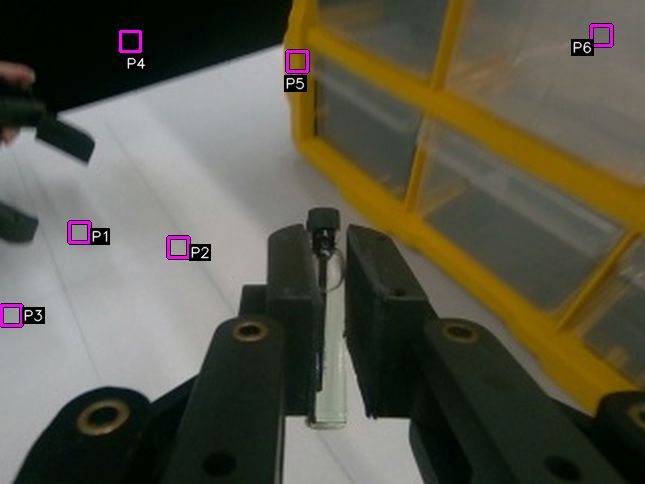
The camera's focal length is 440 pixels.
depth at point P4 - 1.112 m
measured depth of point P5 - 0.344 m
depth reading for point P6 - 0.185 m
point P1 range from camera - 0.333 m
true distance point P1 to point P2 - 0.084 m
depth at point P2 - 0.329 m
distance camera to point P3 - 0.279 m
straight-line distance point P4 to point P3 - 1.058 m
